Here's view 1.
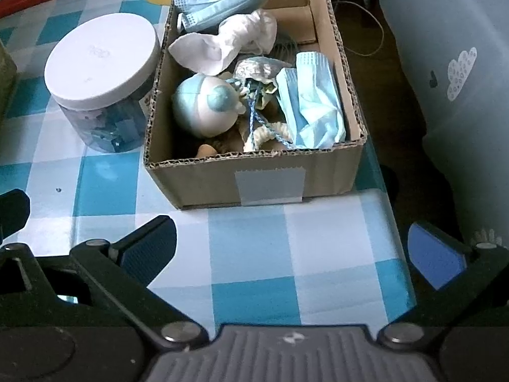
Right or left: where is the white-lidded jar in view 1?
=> left
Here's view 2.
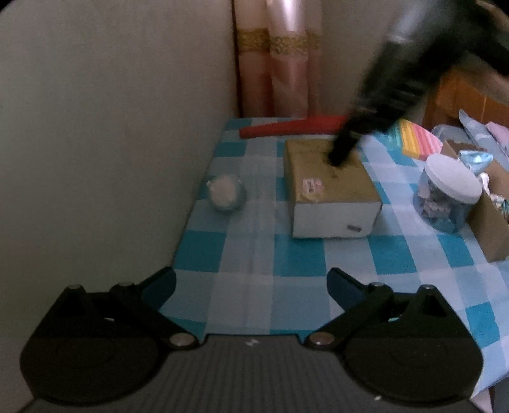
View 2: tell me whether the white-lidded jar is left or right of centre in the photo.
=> right
